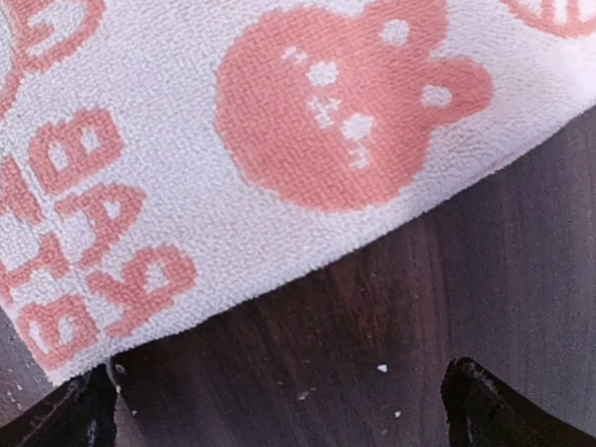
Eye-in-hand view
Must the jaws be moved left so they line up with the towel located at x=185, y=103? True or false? True.
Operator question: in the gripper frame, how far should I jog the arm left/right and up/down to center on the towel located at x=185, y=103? 0.021 m left, 0.069 m up.
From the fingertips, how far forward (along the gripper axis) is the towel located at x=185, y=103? 0.019 m.
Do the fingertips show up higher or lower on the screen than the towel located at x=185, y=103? Lower.
